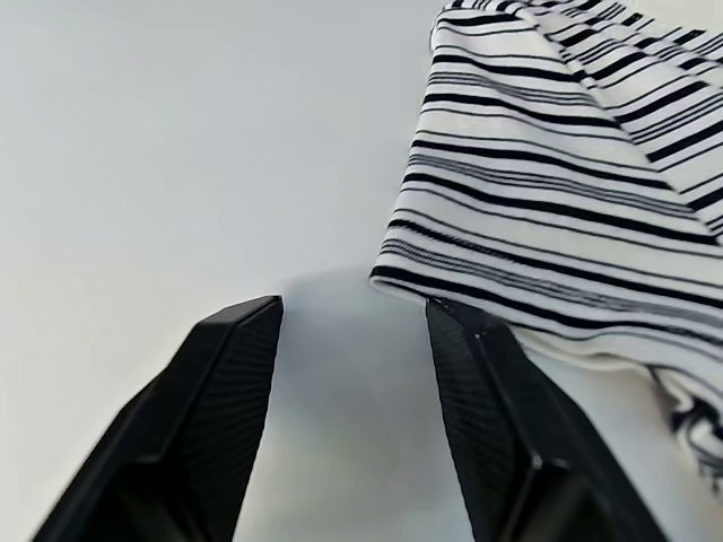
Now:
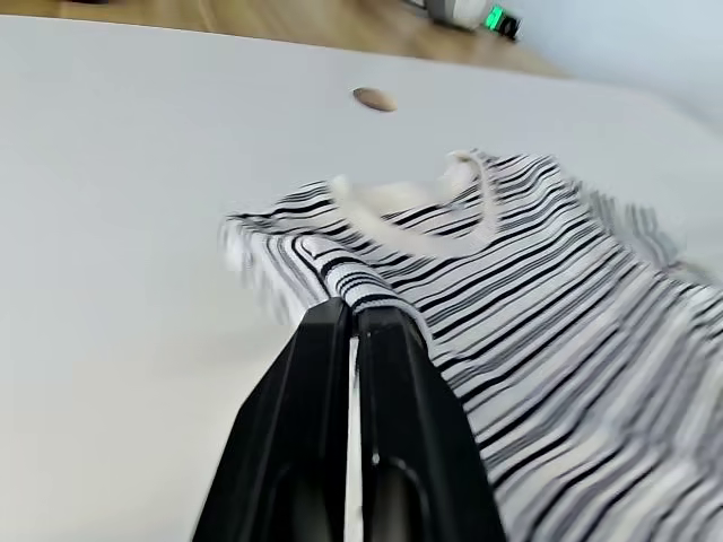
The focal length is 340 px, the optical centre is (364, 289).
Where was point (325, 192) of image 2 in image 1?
out of view
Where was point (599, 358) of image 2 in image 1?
out of view
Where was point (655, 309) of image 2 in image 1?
out of view
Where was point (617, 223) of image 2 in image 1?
out of view
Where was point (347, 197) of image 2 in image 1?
out of view
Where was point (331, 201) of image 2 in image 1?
out of view
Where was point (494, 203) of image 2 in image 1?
out of view
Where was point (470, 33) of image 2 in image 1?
out of view
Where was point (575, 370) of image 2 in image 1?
out of view
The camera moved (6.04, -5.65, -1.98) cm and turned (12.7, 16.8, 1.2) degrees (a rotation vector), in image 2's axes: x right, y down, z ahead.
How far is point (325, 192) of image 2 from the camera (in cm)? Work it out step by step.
In image 1: out of view, so can't triangulate
Estimated depth ≈ 20.6 cm
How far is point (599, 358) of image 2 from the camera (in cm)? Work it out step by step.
In image 1: out of view, so can't triangulate
Estimated depth ≈ 19.2 cm
